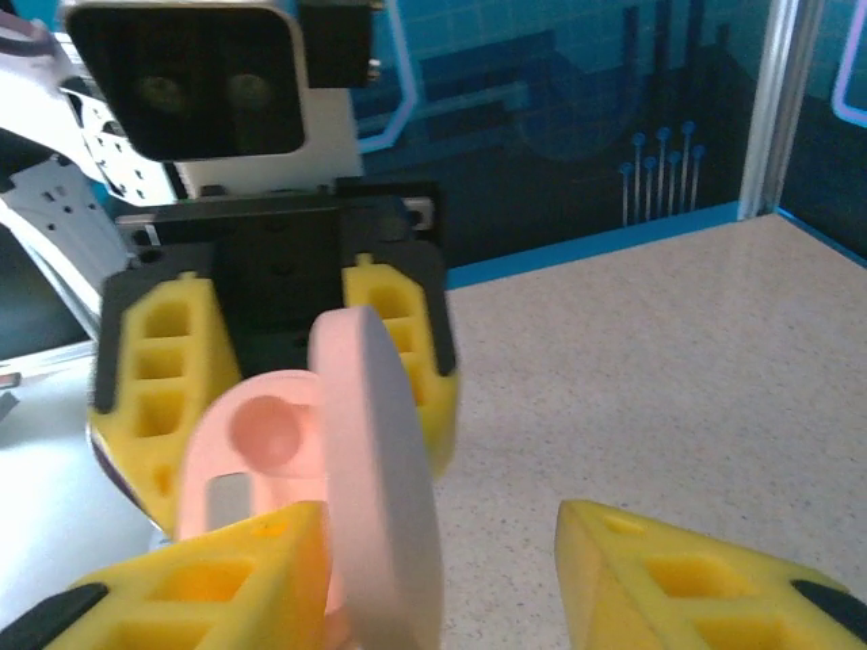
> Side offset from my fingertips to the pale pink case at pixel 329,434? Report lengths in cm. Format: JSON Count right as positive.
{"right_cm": -1.7}
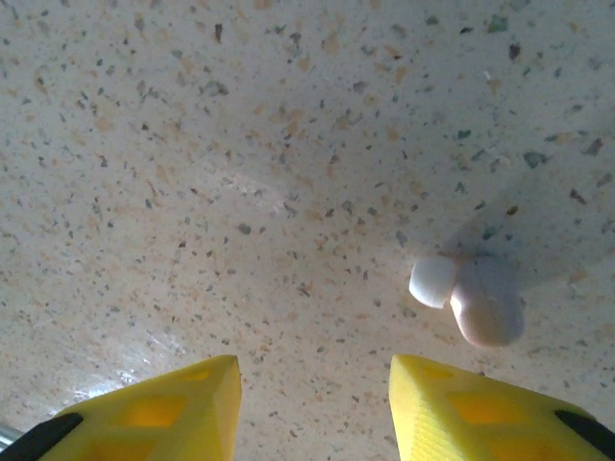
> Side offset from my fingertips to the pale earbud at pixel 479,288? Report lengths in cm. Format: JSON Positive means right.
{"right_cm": 3.9}
